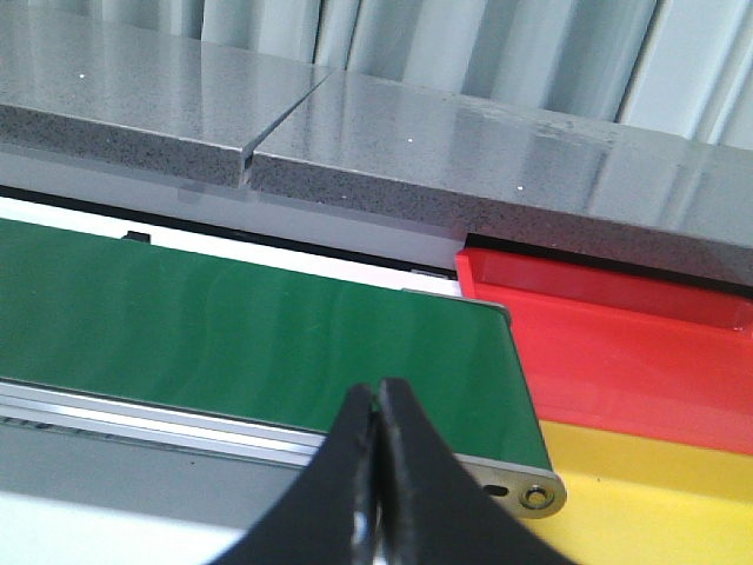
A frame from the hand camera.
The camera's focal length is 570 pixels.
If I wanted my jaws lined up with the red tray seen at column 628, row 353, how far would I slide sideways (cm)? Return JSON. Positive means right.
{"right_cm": 21.7}

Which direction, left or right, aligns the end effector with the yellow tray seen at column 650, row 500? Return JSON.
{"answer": "right"}

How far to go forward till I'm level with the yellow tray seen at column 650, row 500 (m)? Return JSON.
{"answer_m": 0.173}

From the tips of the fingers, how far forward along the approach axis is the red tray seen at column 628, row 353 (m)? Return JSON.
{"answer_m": 0.336}

